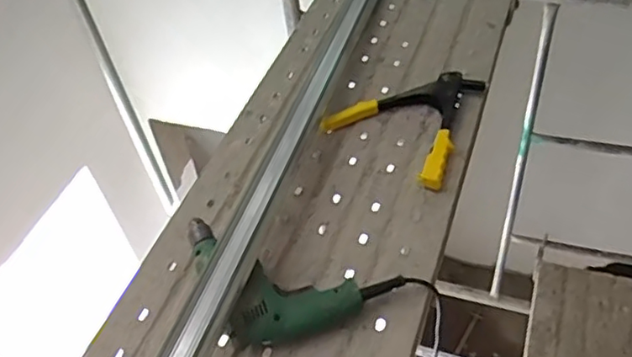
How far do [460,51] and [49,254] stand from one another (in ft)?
4.391

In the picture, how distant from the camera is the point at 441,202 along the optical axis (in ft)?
2.915

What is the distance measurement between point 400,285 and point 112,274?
4.374 feet

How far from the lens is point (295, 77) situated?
43.68 inches

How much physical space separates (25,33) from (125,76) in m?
0.451

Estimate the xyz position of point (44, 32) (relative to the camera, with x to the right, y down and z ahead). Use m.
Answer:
(-0.749, -0.403, 1.674)

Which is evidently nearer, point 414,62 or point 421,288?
point 421,288

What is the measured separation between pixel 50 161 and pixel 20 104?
0.611 feet

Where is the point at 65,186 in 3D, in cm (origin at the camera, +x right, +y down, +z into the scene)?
(-76.7, 2.4, 185.8)

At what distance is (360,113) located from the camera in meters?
1.024

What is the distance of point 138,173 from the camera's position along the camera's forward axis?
190.3cm

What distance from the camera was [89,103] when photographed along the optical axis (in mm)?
1812

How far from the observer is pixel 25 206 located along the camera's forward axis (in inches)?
70.69

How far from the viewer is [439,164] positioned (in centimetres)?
91.0

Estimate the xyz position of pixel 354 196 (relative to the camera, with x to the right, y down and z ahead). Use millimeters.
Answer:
(58, 27, 920)

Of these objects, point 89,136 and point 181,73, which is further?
point 181,73

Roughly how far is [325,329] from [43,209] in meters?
1.355

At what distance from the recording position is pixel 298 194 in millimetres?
914

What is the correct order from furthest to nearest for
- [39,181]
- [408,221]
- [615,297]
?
[39,181] > [615,297] > [408,221]

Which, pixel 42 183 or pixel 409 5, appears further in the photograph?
pixel 42 183

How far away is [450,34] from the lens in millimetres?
1166

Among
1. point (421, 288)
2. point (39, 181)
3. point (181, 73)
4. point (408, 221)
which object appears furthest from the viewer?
point (181, 73)

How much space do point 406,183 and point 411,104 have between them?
17.7 centimetres
